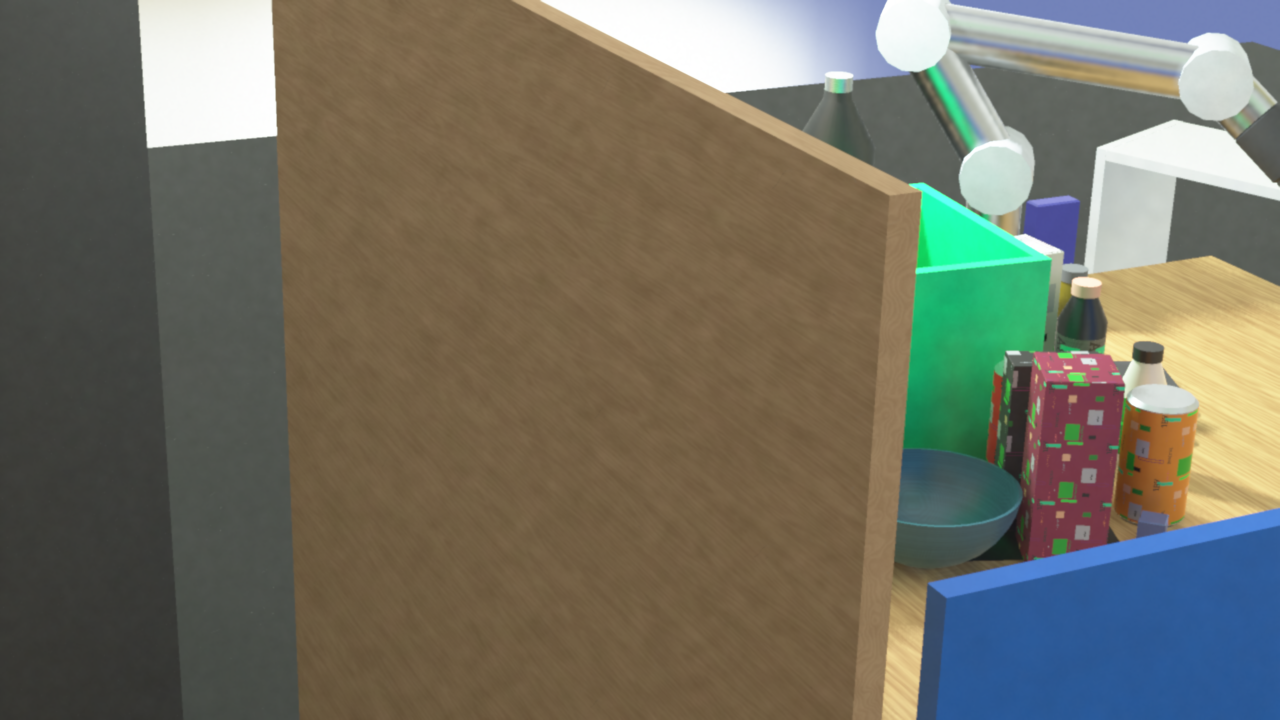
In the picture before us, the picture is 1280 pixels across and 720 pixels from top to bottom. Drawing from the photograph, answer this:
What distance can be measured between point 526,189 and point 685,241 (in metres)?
0.259

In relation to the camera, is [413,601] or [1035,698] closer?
[1035,698]

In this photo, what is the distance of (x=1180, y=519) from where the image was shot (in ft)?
6.473

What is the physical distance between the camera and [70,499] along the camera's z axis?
2.944m

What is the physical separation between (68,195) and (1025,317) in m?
1.381

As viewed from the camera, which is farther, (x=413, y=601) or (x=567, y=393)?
(x=413, y=601)

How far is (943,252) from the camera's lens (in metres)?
2.177

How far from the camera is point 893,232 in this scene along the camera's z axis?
3.610ft

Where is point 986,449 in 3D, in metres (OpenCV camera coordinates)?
(0.338, 0.087, 2.055)

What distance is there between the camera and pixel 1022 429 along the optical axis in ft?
6.291

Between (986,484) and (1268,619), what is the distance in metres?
0.615

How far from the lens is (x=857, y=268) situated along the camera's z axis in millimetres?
1131

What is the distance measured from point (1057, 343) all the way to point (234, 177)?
4209 mm

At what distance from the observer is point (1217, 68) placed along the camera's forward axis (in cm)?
237.3

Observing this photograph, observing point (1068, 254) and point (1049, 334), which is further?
point (1068, 254)

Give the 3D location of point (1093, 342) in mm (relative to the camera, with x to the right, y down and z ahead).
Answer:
(473, -18, 2198)

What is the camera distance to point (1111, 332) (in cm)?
245.6

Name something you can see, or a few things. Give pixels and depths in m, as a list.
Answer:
- can [1156, 452]: 1.937 m
- box [1069, 453]: 1.836 m
